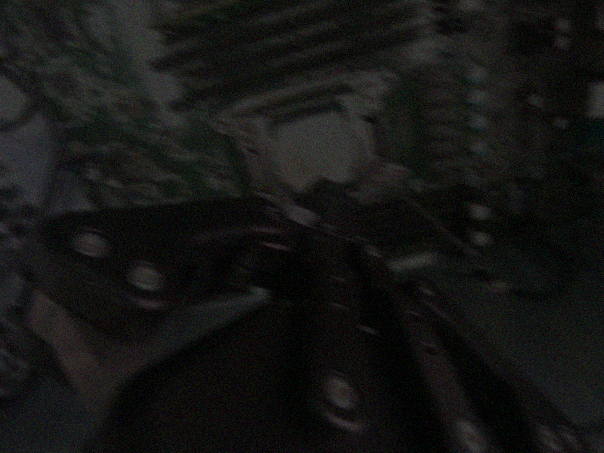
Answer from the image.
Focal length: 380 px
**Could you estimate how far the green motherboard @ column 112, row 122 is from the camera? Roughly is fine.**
about 22 centimeters

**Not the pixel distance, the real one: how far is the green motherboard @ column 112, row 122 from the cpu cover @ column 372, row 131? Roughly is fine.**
about 15 centimeters

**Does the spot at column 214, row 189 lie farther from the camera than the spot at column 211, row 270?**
yes

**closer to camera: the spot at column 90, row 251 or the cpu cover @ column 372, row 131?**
the spot at column 90, row 251

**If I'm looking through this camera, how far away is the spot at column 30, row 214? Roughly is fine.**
about 26 centimeters

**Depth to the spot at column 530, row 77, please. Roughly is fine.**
about 20 centimeters

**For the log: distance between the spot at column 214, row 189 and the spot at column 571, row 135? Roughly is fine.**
about 21 centimeters

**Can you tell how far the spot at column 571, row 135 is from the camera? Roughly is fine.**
about 22 centimeters

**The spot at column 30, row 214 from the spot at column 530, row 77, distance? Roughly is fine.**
about 32 centimeters

